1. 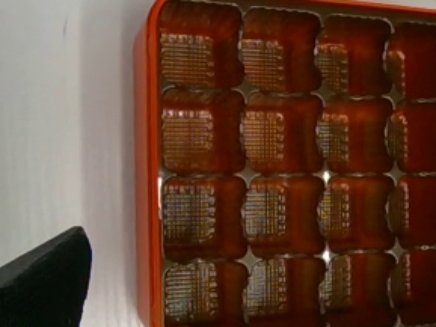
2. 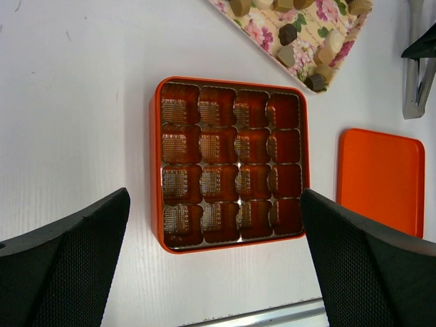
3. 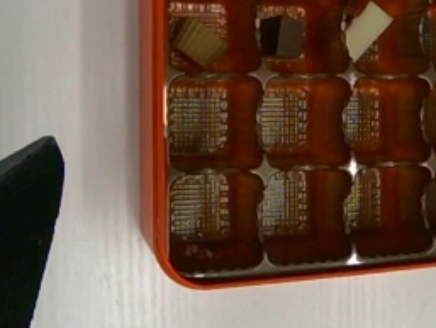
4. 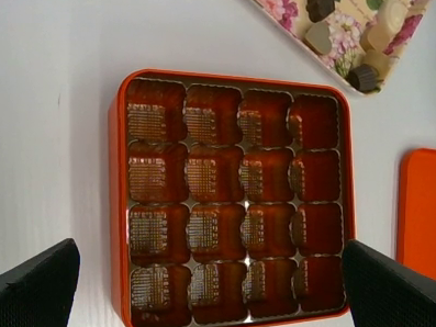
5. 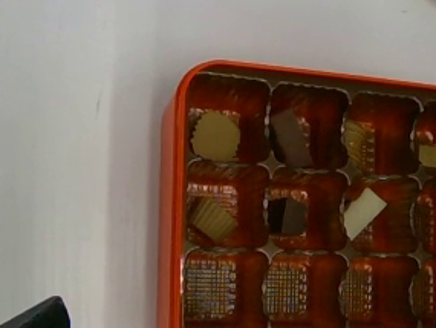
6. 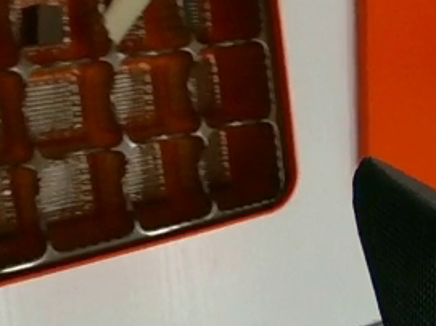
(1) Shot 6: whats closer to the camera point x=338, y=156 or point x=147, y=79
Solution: Point x=147, y=79.
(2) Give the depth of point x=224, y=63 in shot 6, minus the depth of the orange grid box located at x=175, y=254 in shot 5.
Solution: 4.9cm.
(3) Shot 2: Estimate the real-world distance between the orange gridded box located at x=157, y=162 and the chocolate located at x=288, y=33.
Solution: Roughly 25.5cm.
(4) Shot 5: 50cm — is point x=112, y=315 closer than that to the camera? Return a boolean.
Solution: True
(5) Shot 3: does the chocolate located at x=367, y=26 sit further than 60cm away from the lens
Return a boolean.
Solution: False
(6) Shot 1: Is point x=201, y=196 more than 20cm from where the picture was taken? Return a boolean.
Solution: True
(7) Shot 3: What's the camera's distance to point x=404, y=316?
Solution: Roughly 37.4cm.
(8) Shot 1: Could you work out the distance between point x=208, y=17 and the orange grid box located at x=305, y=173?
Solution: Roughly 10.1cm.
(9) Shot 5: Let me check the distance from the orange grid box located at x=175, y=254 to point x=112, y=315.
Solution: Roughly 6.5cm.
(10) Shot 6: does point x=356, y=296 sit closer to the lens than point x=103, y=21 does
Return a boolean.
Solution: False
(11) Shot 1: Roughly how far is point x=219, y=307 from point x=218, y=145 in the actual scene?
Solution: Roughly 8.8cm.
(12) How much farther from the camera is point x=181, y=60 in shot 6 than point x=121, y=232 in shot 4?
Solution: 5.3cm.
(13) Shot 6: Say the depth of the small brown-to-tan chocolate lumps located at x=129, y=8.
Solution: Roughly 31.7cm.
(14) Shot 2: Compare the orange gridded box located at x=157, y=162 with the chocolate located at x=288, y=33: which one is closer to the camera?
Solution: The orange gridded box.
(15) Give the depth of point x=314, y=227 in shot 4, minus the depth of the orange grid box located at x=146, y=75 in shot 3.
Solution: 4.7cm.
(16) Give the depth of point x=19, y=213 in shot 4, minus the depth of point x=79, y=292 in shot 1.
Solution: 15.6cm.
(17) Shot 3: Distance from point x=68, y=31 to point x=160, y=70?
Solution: Roughly 6.7cm.
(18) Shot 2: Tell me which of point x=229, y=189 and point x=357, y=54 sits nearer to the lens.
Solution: Point x=229, y=189.
